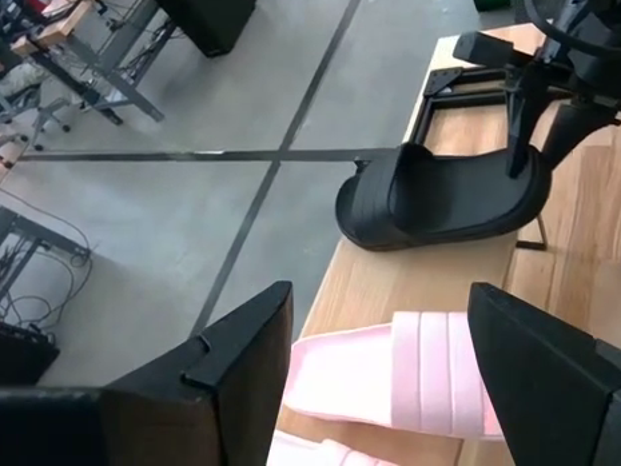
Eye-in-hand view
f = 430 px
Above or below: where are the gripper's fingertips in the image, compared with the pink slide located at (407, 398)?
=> Above
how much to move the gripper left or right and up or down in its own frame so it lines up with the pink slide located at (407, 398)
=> Right: 3.4 cm, down: 18.3 cm
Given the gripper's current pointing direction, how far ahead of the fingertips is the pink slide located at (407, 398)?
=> 17.5 cm
